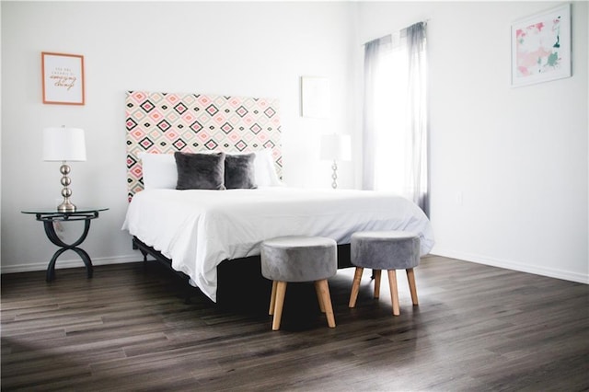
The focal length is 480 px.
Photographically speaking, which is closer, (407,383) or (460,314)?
(407,383)

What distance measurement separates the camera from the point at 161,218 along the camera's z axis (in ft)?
11.3

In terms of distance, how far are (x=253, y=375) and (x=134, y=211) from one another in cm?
263

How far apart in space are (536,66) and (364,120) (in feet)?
7.21

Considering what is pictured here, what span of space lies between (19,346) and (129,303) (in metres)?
0.84

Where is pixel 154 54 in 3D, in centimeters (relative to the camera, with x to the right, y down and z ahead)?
(-138, -139, 477)

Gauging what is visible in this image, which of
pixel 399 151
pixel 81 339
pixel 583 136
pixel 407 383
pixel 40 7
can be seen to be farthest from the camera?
pixel 399 151

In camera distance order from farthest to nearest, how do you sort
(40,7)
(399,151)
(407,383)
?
(399,151) > (40,7) > (407,383)

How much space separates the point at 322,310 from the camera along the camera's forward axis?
9.57 feet

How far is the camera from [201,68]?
16.4ft

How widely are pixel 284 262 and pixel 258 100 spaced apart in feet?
10.1

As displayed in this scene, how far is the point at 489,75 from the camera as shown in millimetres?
4242

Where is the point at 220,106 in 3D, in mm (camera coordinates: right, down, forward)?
(-778, -943, 5074)

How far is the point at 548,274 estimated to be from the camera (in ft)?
12.4

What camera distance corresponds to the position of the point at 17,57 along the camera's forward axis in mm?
4215

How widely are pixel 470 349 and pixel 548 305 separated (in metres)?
1.03

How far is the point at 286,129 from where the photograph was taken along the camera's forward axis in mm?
5520

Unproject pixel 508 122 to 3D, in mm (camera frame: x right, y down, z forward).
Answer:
(1810, -619, 4086)

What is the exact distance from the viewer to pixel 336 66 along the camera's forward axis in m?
5.81

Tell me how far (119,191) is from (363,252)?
2743mm

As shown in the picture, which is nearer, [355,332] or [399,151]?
[355,332]

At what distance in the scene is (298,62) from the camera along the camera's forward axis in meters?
5.56
